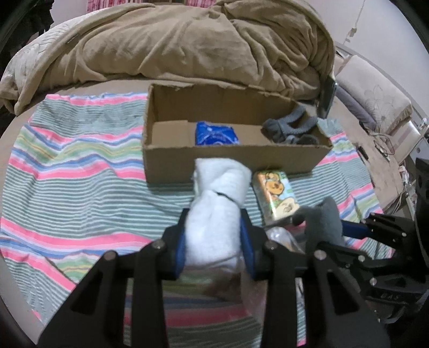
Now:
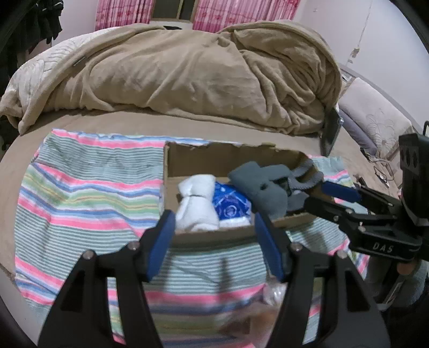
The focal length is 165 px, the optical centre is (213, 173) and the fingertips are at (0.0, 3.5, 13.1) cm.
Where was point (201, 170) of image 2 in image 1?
[187, 115]
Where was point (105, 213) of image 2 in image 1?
[88, 158]
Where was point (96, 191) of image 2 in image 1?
[82, 142]
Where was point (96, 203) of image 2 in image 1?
[81, 151]
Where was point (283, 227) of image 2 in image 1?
[277, 167]
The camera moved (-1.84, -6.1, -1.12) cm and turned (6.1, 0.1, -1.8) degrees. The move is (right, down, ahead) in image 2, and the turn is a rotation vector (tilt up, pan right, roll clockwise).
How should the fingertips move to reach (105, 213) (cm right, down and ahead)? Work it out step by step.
Same point in image 1: (88, 158)
Lens distortion: too large to triangulate
Depth by eye ≈ 18.6 cm
Right of the camera ≈ -14.8 cm
Down from the camera ≈ 5.5 cm
From the fingertips = (right, down, depth) − fingertips = (-14.8, 5.5, 18.6) − (0.0, 3.5, 13.1) = (-14.8, 2.0, 5.5) cm
Between the fingers? no
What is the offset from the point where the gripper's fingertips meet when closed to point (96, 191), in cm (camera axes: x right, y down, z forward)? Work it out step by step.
Same point in image 1: (82, 142)
Lens distortion: too large to triangulate
Depth by eye ≈ 20.6 cm
Right of the camera ≈ -18.0 cm
Down from the camera ≈ 2.8 cm
From the fingertips = (right, down, depth) − fingertips = (-18.0, 2.8, 20.6) − (0.0, 3.5, 13.1) = (-18.0, -0.7, 7.5) cm
Between the fingers? no
